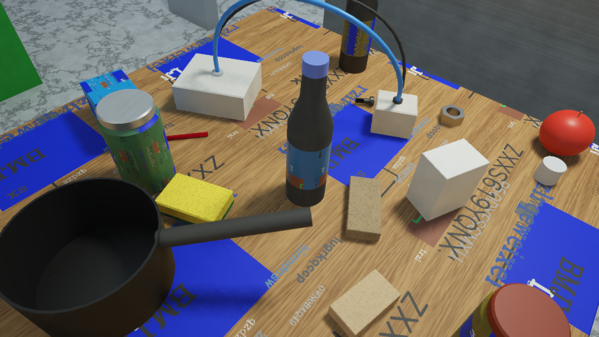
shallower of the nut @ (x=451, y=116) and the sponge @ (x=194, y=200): the sponge
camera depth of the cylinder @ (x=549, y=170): 24.1 inches
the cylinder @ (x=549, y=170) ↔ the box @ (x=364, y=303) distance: 15.0 inches
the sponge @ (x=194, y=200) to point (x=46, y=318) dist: 8.6 inches
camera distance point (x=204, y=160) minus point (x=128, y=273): 5.7 inches
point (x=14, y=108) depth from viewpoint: 82.0 inches
